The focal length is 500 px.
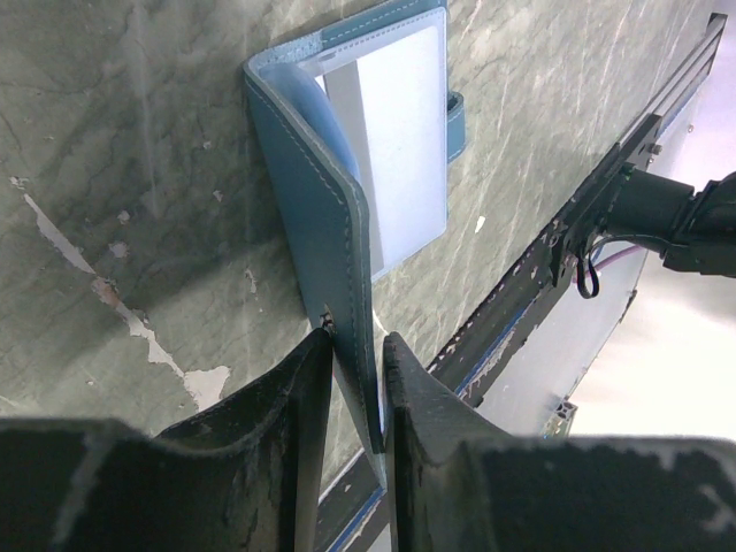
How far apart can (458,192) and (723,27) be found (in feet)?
1.736

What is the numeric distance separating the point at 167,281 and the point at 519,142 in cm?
21.2

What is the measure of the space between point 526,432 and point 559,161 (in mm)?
462

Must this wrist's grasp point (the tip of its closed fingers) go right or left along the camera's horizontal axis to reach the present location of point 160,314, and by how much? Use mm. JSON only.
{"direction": "left", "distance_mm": 58}

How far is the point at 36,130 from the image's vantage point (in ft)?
0.342

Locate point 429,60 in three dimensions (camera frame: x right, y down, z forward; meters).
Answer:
(0.021, -0.073, 0.168)

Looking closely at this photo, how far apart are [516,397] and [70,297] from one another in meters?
0.498

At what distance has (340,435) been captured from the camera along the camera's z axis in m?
0.265

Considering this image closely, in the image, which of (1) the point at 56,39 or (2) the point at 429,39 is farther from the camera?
(2) the point at 429,39

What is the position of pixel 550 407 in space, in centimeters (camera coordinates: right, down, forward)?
(28.0, 20.2, 75.3)

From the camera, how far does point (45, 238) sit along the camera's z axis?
0.375 ft

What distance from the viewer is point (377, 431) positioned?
0.135m

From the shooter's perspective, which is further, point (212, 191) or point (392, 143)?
point (392, 143)

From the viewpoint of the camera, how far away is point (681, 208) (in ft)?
1.303

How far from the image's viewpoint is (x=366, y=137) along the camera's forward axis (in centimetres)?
16.4

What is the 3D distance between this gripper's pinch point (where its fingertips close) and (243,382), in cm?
6.2

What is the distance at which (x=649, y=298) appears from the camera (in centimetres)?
96.4

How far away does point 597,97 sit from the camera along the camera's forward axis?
34.5 centimetres

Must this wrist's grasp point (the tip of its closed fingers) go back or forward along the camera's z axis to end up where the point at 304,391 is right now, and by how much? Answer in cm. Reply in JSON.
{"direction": "back", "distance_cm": 5.3}

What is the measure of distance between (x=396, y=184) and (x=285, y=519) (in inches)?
5.20

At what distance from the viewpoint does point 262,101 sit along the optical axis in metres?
0.127

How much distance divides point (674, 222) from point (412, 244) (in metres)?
0.298

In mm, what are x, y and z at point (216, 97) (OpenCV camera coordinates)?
(-40, -47, 131)

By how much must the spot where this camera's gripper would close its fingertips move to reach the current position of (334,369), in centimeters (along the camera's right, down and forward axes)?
(-0.8, 1.2, 1.2)

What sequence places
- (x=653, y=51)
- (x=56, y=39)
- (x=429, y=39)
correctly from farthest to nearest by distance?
(x=653, y=51) > (x=429, y=39) > (x=56, y=39)

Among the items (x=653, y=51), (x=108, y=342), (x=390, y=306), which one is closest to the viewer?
(x=108, y=342)
